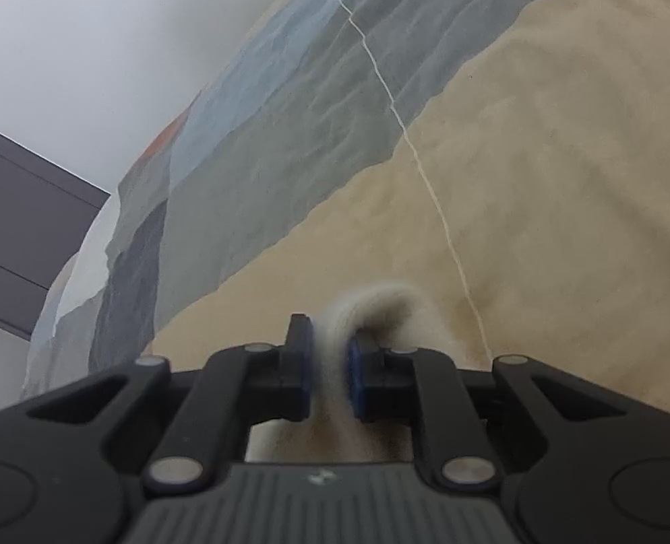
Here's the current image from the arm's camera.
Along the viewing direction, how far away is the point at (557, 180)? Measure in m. ~0.154 m.
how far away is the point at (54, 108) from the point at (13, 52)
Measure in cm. ~17.9 cm.
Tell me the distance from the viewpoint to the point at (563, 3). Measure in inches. ~6.7 in.
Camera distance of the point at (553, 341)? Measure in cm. ~13.8 cm.
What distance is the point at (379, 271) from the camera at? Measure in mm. ~209 mm.
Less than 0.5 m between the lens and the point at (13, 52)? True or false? False.
